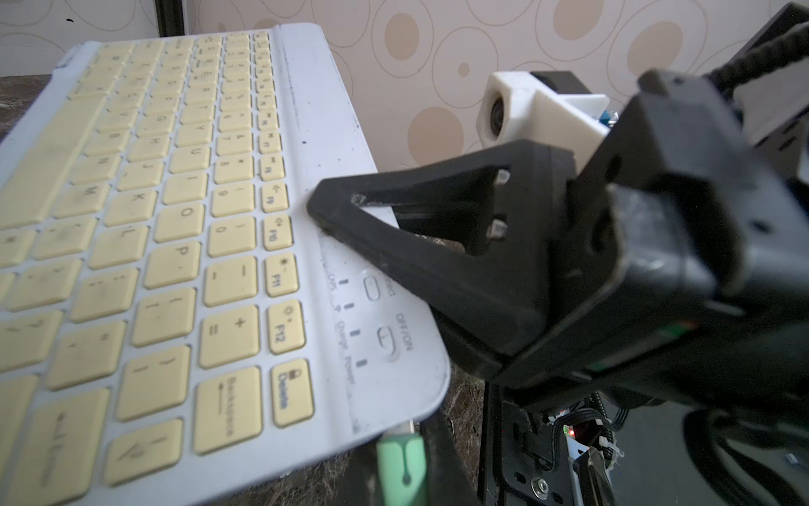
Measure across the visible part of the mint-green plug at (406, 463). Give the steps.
Actual span ≈ 1.1 cm
Opposite edges: (377, 465), (426, 463)
Span in the image = √((426 - 377)² + (465 - 463)²) = 49 px
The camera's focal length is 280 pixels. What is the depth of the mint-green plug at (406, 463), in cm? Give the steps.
Depth = focal length × actual span / span in the image = 280 × 1.1 / 49 = 6.3 cm
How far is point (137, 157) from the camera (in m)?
0.120
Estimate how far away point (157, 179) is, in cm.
11.3
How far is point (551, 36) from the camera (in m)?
0.404
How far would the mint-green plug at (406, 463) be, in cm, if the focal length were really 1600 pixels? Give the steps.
Depth = focal length × actual span / span in the image = 1600 × 1.1 / 49 = 35.9 cm
